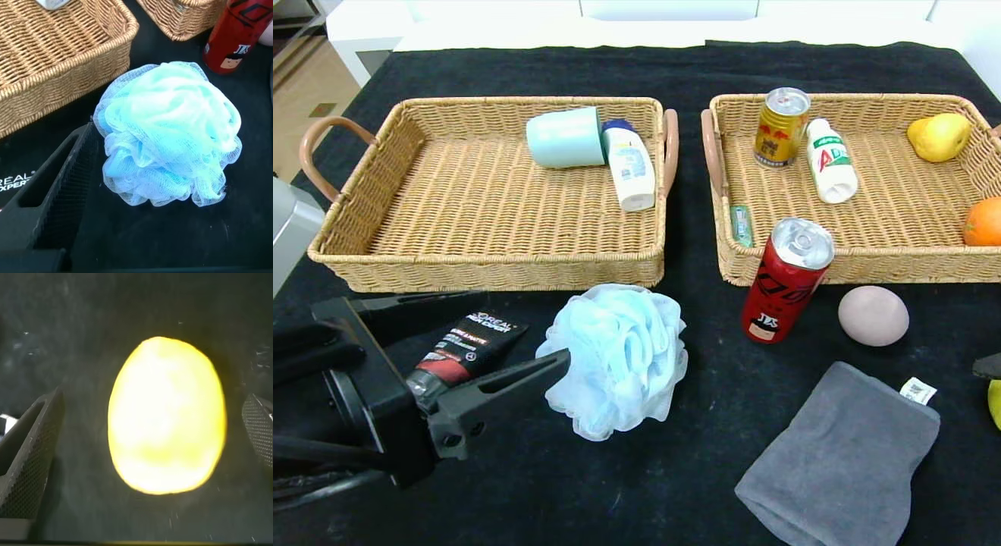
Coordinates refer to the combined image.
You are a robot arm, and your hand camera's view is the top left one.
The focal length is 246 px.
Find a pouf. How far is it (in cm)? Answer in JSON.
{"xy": [172, 129], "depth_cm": 19.5}
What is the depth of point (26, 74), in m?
0.278
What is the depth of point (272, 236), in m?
0.280
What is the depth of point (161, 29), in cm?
36.1
